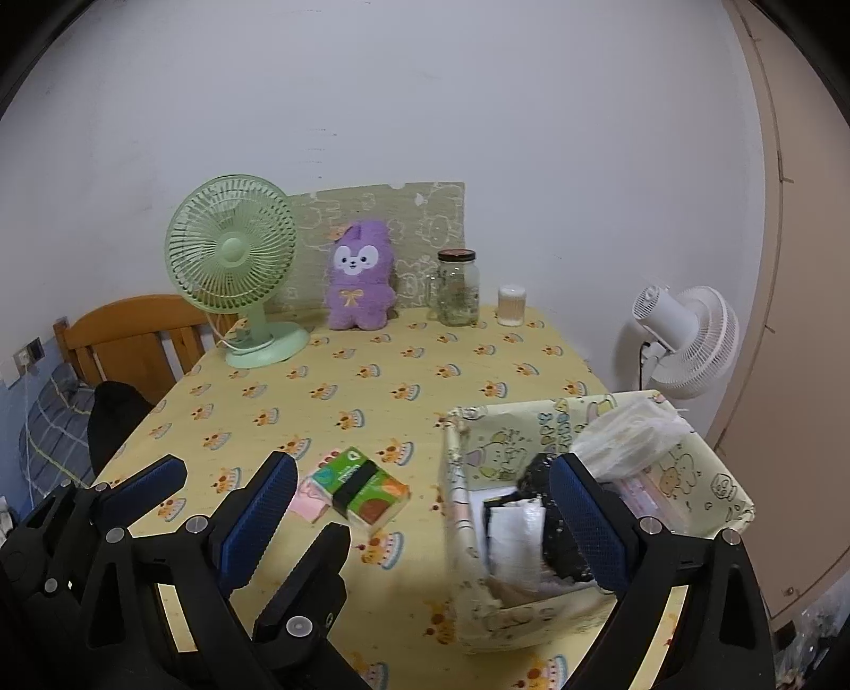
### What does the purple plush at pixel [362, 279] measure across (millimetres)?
approx. 123mm

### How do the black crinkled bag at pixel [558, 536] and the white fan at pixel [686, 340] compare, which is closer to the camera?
the black crinkled bag

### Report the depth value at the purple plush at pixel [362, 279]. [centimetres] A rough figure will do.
approx. 59cm

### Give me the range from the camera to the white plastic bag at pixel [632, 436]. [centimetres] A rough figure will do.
approx. 17cm

